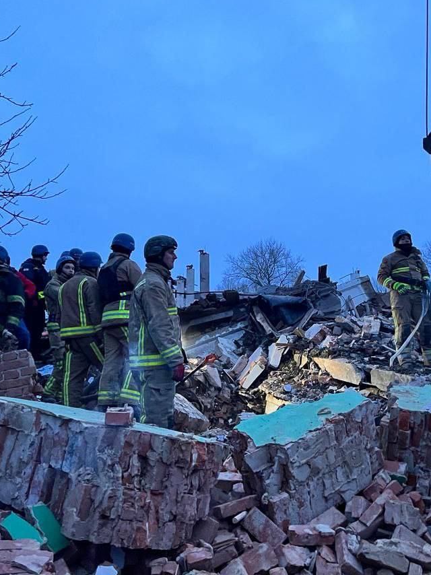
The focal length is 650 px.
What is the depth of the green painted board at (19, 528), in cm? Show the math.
Opposite edges: (5, 516), (41, 544)
Physical span: about 25.1 cm
Span in pixels = sqrt((41 - 5)^2 + (544 - 516)^2) = 46 px
Distance = focal length * physical span / span in pixels = 650 * 25.1 / 46 = 354.7 cm
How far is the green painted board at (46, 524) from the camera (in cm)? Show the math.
Opposite edges: (33, 505), (62, 550)
Physical span: about 30.3 cm
Span in pixels = sqrt((62 - 33)^2 + (550 - 505)^2) = 54 px
Distance = focal length * physical span / span in pixels = 650 * 30.3 / 54 = 364.7 cm
